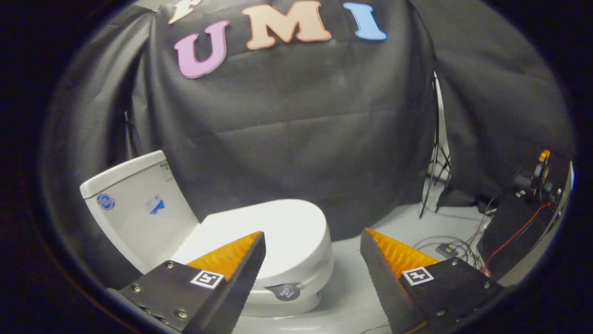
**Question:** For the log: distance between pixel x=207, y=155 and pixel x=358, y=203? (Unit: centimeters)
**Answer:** about 74.2 cm

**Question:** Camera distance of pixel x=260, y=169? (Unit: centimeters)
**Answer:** about 77.0 cm

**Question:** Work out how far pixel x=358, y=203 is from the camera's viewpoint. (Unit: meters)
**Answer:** about 0.795 m

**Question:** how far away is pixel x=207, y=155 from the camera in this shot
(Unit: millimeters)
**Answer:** about 764 mm

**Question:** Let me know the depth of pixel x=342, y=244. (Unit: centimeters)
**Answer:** about 75.3 cm

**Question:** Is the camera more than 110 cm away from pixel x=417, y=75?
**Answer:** no

